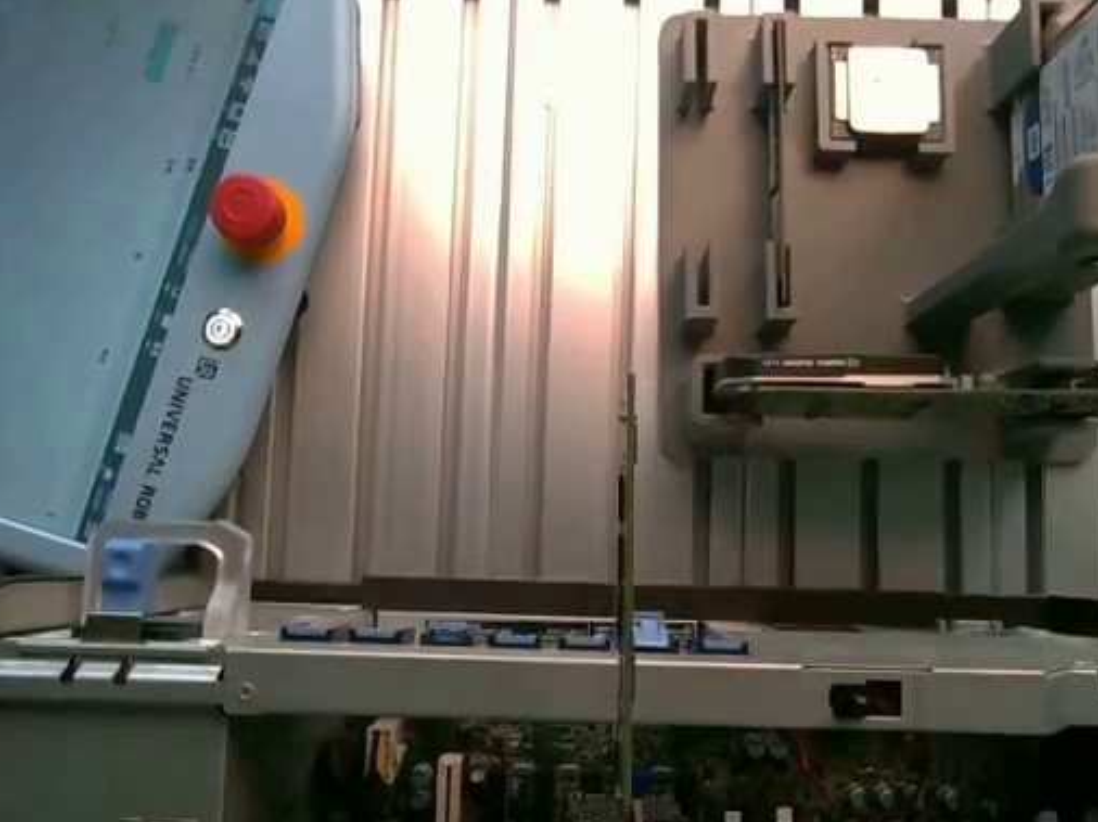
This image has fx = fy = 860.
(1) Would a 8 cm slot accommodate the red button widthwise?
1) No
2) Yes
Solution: 2) Yes
